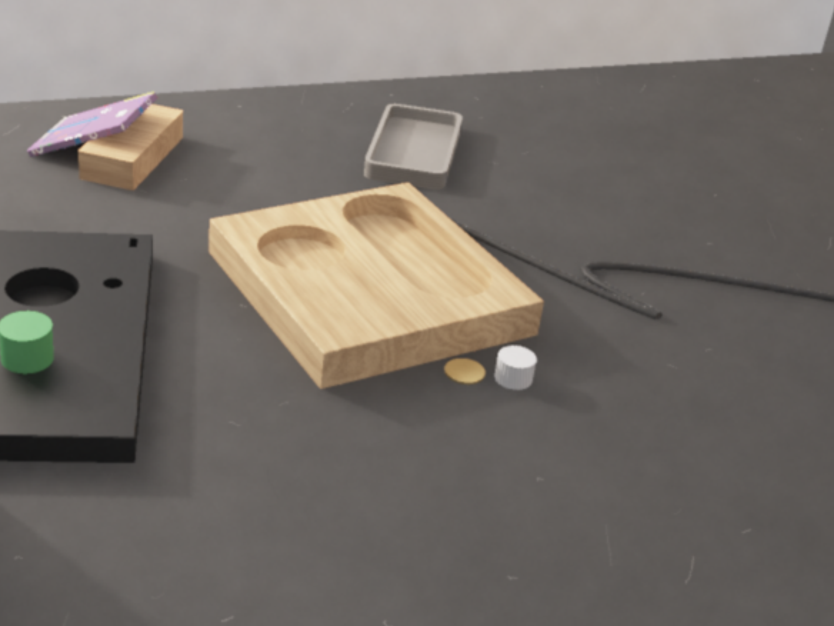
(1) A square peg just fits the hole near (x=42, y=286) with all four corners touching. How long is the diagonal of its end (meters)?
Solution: 0.04 m
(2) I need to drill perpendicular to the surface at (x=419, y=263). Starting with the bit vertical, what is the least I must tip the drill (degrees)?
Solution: 0°
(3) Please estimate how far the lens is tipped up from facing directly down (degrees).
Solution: 57°
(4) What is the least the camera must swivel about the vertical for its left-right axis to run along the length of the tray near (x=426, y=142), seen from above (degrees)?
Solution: 82°
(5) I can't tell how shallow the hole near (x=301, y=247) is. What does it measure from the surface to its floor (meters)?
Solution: 0.01 m
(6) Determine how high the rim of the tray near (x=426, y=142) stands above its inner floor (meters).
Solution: 0.01 m
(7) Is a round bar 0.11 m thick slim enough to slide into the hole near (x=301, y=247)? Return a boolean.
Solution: False
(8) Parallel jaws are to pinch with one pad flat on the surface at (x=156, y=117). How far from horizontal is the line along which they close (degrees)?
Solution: 90°
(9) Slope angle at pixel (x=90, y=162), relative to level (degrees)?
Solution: 89°
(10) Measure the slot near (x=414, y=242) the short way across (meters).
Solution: 0.05 m
